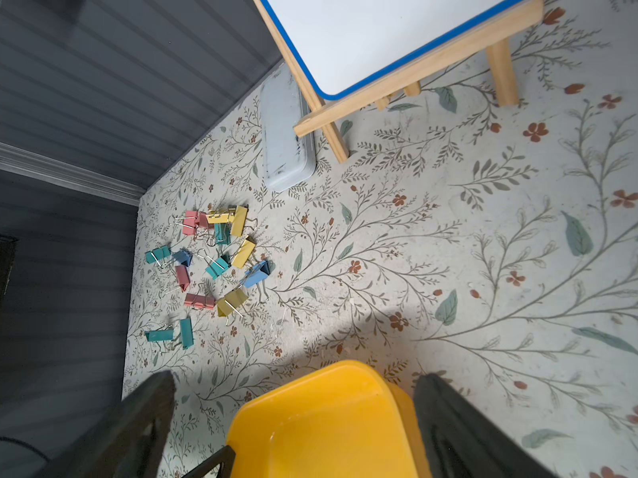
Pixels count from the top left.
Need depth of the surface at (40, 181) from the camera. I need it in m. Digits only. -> 0.645
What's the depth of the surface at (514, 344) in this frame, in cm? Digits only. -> 24.2
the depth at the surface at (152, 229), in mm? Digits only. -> 723
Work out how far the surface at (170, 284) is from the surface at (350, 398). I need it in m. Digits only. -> 0.495
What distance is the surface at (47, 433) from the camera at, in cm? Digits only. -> 54.4
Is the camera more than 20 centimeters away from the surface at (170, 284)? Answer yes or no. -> yes
